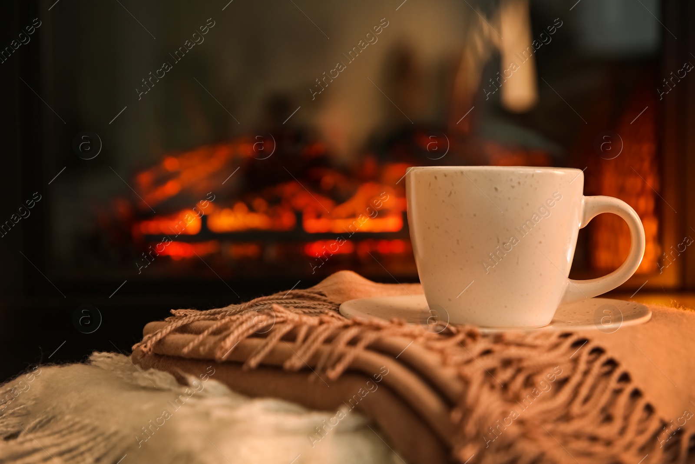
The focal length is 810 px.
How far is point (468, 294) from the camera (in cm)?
38.5
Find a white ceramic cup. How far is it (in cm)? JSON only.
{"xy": [506, 241], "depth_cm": 37.2}
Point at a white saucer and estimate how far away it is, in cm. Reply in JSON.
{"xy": [563, 316], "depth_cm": 41.7}
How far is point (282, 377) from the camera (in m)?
0.329
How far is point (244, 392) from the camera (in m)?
0.335
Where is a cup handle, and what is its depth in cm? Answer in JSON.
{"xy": [630, 262], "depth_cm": 40.5}
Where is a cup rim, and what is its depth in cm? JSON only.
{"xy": [497, 168], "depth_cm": 37.5}
